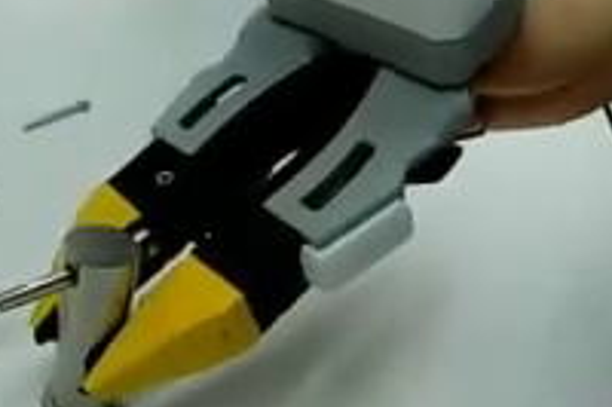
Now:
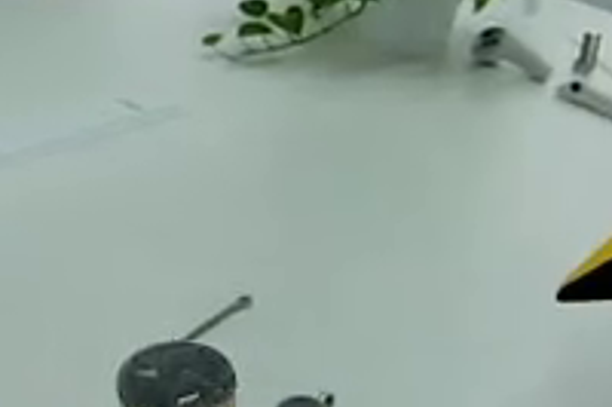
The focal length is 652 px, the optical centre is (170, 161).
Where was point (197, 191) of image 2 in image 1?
[41, 34]
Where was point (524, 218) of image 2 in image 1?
hidden
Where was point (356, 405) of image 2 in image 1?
hidden
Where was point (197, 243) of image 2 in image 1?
[38, 67]
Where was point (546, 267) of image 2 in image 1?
hidden
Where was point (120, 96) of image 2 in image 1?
out of view
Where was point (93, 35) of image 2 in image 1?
out of view
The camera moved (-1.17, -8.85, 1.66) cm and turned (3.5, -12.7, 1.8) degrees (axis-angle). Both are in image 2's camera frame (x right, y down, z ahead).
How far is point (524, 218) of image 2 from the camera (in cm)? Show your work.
Same point in image 1: hidden, so can't triangulate
Depth ≈ 47.0 cm
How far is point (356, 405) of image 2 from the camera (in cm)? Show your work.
Same point in image 1: hidden, so can't triangulate
Depth ≈ 29.6 cm
